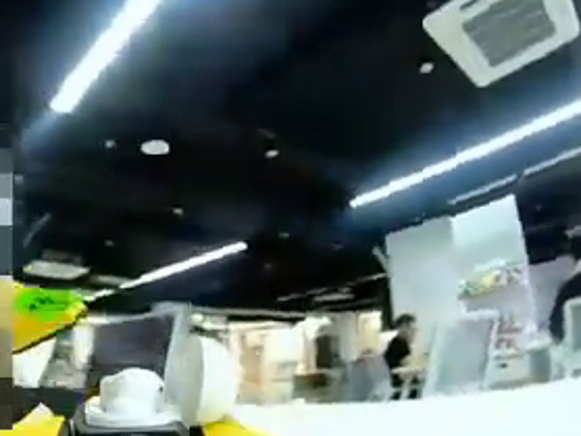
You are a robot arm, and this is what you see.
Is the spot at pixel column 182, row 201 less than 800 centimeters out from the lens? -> yes
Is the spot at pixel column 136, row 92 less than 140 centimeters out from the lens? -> no
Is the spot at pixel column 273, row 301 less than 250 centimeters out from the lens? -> no
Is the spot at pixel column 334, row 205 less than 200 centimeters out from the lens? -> no
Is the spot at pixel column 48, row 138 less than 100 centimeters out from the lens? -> no
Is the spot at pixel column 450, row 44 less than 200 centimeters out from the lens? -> no
